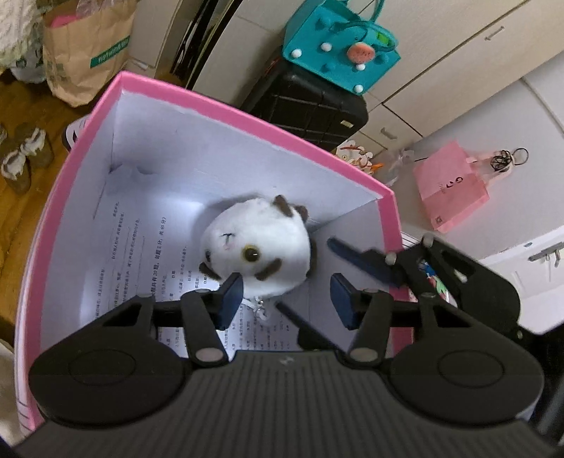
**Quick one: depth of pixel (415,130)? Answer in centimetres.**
Roughly 104.7 cm.

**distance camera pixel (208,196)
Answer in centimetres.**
The camera is 19.5 cm from pixel (208,196).

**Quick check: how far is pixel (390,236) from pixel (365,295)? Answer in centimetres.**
approx 9.1 cm

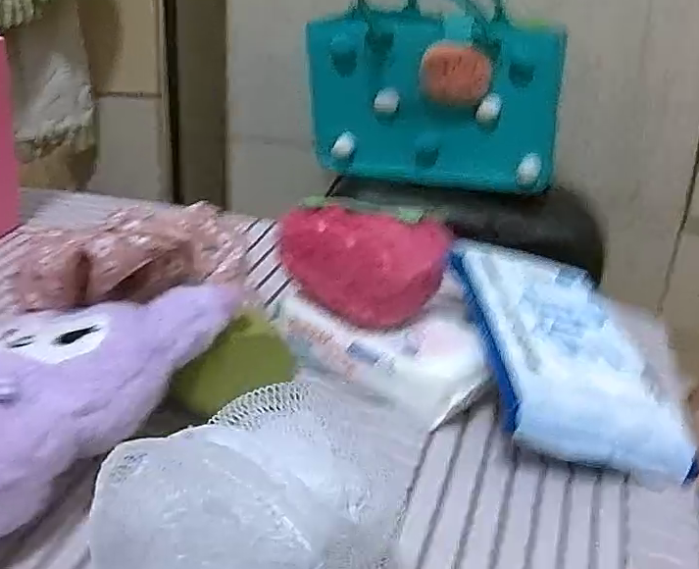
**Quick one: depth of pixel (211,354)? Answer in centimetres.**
Roughly 21.3 cm.

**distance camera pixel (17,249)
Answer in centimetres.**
The camera is 34.8 cm from pixel (17,249).

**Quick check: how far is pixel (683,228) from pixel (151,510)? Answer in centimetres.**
approx 101.0 cm

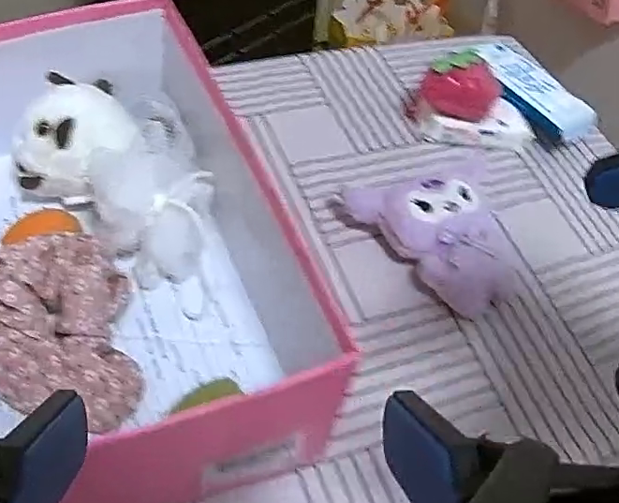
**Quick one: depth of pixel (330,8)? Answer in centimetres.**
Roughly 136.7 cm.

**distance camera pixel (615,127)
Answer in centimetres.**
The camera is 114.8 cm from pixel (615,127).

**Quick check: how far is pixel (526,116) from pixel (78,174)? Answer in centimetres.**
approx 33.6 cm

